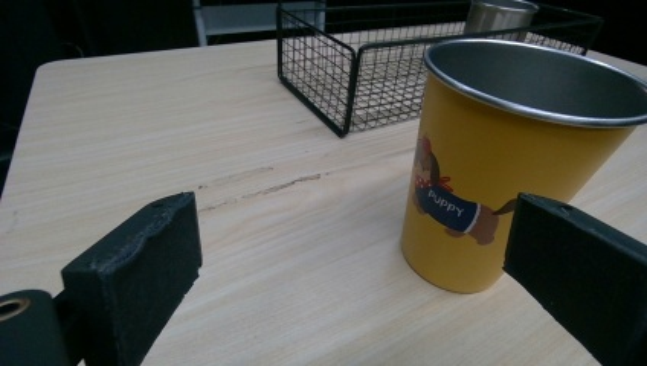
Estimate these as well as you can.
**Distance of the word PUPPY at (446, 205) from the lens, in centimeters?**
14.6 cm

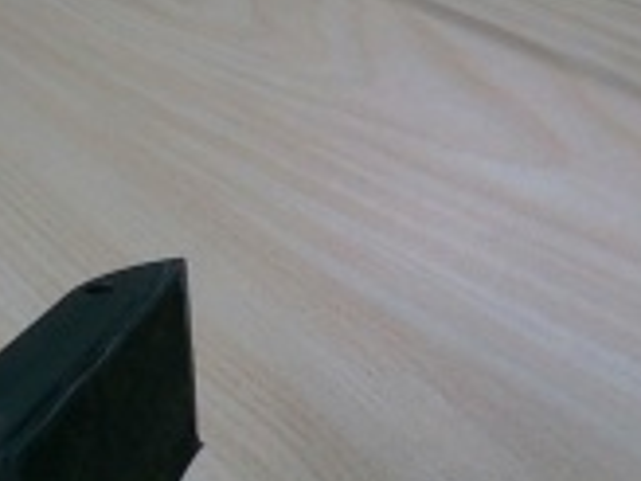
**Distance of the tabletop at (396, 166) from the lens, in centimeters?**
18.8 cm

